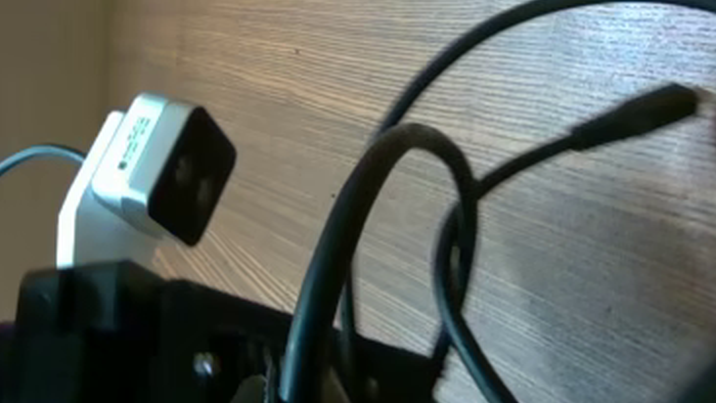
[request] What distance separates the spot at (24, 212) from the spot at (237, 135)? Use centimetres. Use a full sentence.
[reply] The direct distance between the spot at (24, 212) and the spot at (237, 135) works out to 43.6 cm.
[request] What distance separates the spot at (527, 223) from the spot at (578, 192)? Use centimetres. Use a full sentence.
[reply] The direct distance between the spot at (527, 223) and the spot at (578, 192) works out to 2.7 cm.
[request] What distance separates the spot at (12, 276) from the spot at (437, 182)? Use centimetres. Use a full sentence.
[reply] The direct distance between the spot at (12, 276) and the spot at (437, 182) works out to 67.6 cm.
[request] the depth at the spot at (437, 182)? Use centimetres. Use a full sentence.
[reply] In camera coordinates, the spot at (437, 182) has a depth of 31.6 cm.
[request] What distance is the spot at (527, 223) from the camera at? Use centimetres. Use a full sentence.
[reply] The spot at (527, 223) has a depth from the camera of 27.6 cm.
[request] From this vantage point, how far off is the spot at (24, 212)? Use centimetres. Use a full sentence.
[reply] In this image, the depth of the spot at (24, 212) is roughly 76.5 cm.
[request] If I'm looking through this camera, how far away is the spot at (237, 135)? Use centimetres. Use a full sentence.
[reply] The distance between the lens and the spot at (237, 135) is 48.5 cm.
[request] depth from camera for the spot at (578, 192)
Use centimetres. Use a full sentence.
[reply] From the lens, the spot at (578, 192) is about 25.6 cm away.
